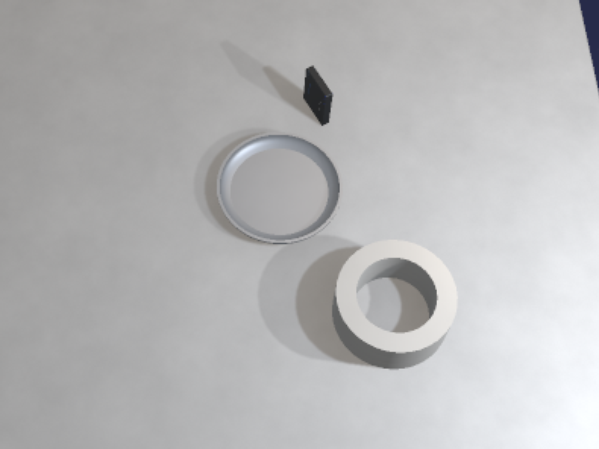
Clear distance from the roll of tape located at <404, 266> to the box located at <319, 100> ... 6.5 inches
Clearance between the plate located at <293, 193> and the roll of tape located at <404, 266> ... 1.9 inches
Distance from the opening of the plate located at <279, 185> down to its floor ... 0.4 inches
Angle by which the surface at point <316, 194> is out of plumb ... 90°
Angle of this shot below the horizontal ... 64°
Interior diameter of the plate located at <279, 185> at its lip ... 4.9 inches
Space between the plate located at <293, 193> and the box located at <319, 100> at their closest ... 1.1 inches
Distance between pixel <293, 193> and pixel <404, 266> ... 5.7 inches
